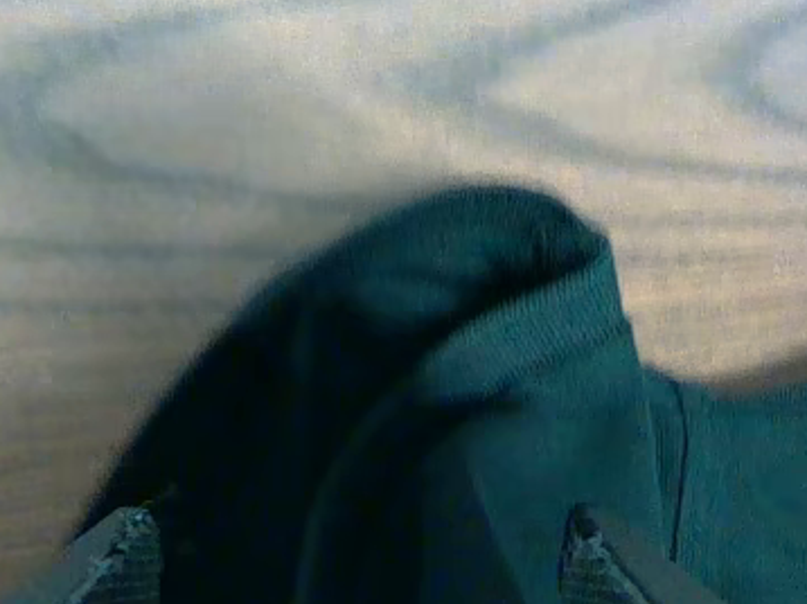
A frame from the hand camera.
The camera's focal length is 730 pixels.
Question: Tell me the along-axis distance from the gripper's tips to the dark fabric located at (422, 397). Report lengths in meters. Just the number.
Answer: 0.045

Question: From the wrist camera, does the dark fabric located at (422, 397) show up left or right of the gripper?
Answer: right

